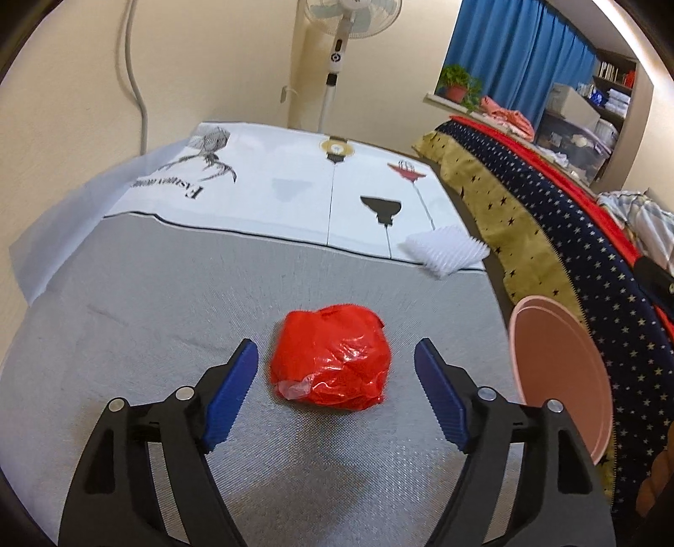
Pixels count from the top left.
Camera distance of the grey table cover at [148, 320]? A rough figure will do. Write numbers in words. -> fifteen centimetres
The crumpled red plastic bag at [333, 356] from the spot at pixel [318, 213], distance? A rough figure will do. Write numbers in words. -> nineteen centimetres
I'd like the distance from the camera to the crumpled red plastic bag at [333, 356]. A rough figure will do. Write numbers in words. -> fourteen centimetres
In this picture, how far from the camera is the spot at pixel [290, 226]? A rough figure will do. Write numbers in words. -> twenty-six centimetres
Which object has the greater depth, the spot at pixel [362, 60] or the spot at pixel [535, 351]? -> the spot at pixel [362, 60]
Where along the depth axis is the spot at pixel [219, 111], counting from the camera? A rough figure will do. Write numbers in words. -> forty-eight centimetres
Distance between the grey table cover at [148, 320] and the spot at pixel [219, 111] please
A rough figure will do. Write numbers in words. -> fifty-five centimetres
